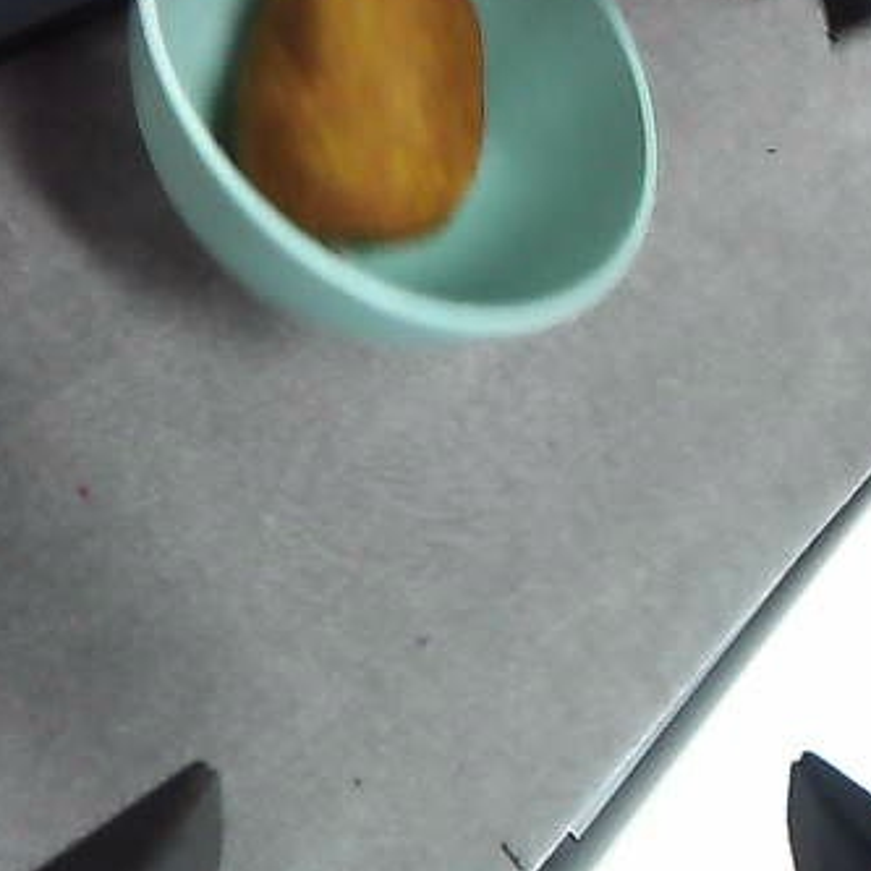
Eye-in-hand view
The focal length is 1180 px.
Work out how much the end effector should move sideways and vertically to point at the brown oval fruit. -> 3.6 cm to the left, then 6.0 cm up
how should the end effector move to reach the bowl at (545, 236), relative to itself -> 0.8 cm to the right, then 2.8 cm up, then 21.0 cm forward
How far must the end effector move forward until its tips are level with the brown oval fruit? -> 18.5 cm
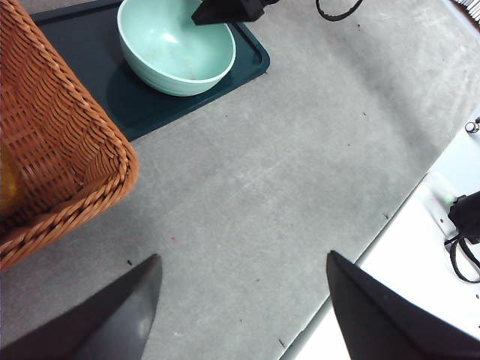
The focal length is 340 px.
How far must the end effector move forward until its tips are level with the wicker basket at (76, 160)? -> 17.6 cm
